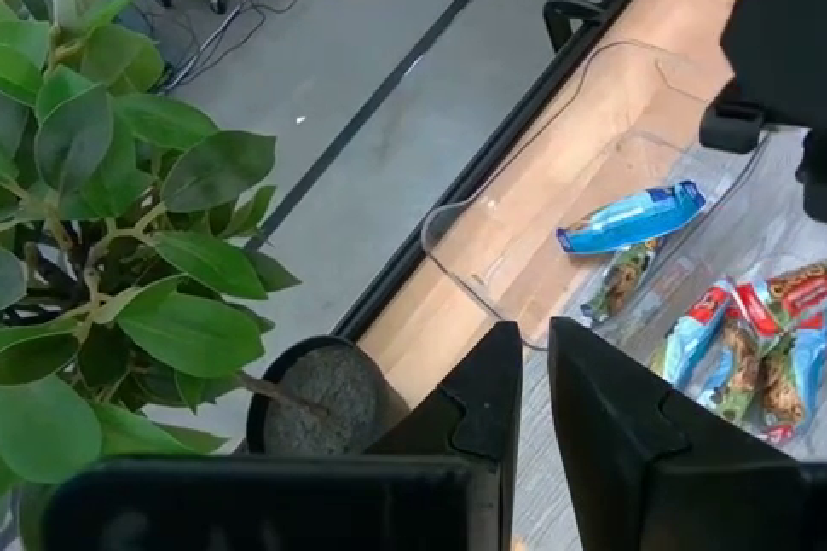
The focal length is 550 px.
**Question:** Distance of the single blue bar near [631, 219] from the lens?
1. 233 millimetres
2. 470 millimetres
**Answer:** 2

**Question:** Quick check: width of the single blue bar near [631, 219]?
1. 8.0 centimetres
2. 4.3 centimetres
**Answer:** 2

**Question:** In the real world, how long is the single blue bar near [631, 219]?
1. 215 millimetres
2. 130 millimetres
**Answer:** 2

